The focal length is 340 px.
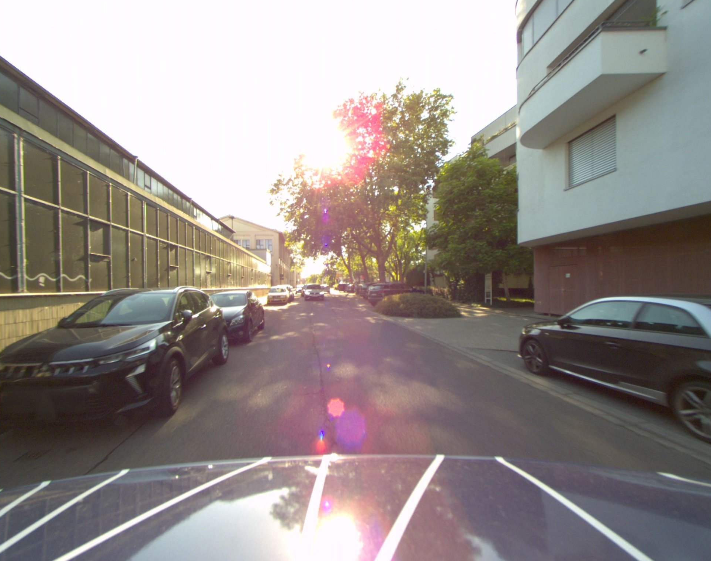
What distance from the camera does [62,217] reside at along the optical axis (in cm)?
712

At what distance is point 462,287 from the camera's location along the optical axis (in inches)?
920

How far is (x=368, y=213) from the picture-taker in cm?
3034

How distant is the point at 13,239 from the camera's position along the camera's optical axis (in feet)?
19.1

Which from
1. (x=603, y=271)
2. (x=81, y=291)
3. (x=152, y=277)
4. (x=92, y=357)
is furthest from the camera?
(x=603, y=271)

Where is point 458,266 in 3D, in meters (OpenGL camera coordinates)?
(5.60, 0.77, -19.35)

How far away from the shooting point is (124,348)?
11.6 ft

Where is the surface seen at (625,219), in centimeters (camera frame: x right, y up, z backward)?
(695, 158, -948)

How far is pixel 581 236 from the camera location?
455 inches

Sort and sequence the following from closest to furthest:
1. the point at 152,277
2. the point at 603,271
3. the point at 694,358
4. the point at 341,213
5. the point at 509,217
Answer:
the point at 694,358
the point at 152,277
the point at 603,271
the point at 509,217
the point at 341,213

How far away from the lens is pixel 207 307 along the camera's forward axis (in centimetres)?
632

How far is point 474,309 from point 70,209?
18427mm

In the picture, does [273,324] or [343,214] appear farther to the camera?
[343,214]

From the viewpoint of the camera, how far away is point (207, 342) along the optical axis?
18.0 feet

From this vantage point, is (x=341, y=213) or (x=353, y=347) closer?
(x=353, y=347)

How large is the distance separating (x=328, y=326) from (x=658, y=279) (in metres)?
10.2

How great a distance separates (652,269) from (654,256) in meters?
0.36

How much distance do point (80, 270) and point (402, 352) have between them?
26.9 ft

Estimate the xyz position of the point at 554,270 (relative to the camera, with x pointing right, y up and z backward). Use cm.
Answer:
(806, 40, -1469)

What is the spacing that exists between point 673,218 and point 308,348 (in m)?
9.21

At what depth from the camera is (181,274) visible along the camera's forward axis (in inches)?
563

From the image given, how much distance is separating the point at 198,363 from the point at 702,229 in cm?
1204

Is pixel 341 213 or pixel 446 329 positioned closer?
pixel 446 329
